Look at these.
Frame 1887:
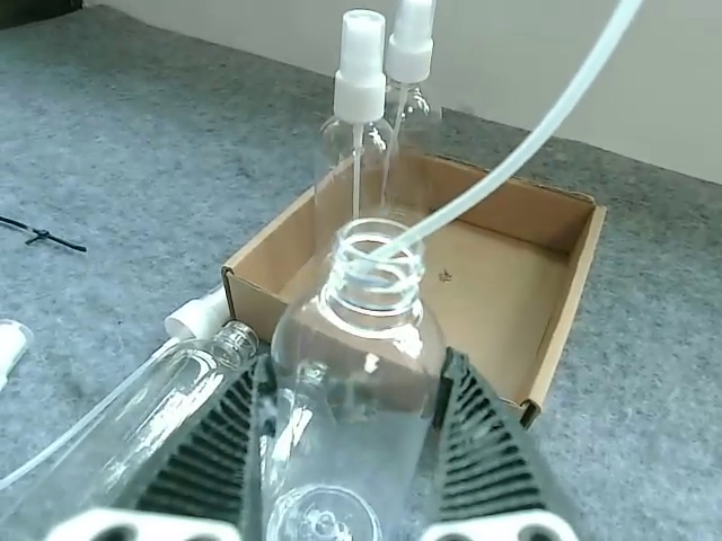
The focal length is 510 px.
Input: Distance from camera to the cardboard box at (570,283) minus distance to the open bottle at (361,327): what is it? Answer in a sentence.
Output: The depth of the cardboard box at (570,283) exceeds that of the open bottle at (361,327) by 14.2 cm.
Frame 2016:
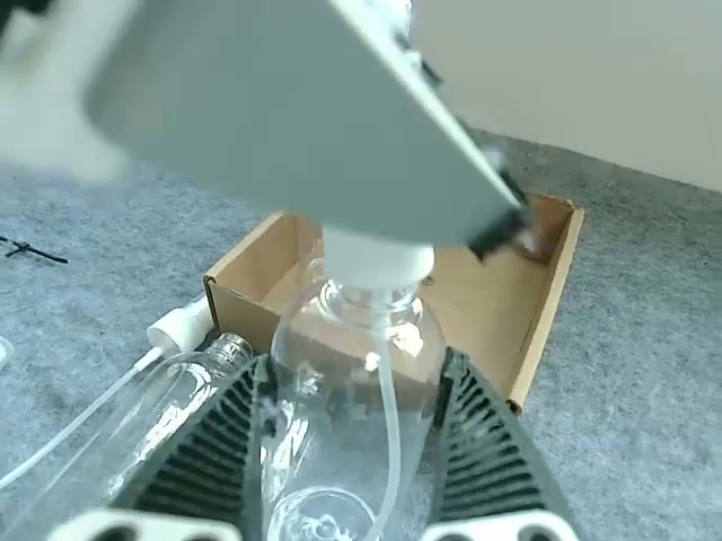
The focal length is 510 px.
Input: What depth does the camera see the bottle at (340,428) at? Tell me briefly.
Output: The bottle at (340,428) is at a depth of 11.6 cm.
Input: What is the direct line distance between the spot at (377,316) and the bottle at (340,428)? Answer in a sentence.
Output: distance from the spot at (377,316) to the bottle at (340,428) is roughly 3.0 cm
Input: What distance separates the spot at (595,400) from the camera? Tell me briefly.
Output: The depth of the spot at (595,400) is 24.8 cm.
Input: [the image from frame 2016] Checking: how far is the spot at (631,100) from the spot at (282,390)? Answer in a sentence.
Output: In the real scene, the spot at (631,100) and the spot at (282,390) are separated by 39.0 cm, point to point.
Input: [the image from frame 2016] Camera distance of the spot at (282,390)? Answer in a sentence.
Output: The spot at (282,390) lies at roughly 11.6 cm from the camera.
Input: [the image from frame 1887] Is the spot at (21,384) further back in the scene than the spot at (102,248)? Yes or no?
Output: No
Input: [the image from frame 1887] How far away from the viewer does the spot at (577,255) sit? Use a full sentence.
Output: The distance from the camera to the spot at (577,255) comes out to 27.8 cm.
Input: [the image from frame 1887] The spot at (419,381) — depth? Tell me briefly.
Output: The spot at (419,381) sits 11.4 cm from the camera.
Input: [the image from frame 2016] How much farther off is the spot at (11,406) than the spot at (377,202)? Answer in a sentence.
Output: Compared with the spot at (377,202), the spot at (11,406) is farther from the lens by 15.0 cm.
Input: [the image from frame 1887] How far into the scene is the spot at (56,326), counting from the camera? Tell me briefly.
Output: The depth at the spot at (56,326) is 26.2 cm.
